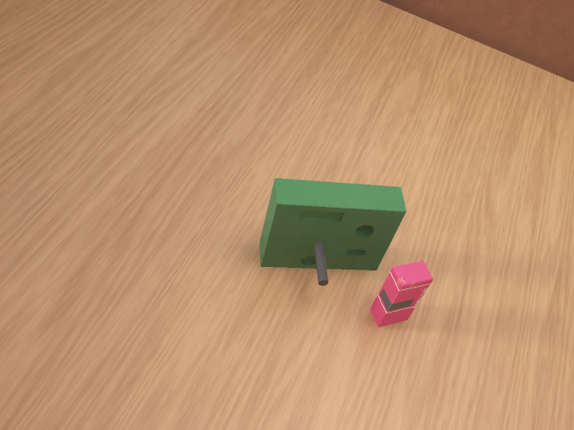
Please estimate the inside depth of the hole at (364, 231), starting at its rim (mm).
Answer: 9
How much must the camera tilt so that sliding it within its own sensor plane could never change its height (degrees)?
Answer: 40
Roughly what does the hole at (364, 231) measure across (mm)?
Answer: 18
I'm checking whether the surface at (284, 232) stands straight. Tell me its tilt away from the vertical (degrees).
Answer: 0
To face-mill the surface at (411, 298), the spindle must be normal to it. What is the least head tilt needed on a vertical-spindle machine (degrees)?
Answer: 90
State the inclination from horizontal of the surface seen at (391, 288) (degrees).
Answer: 90
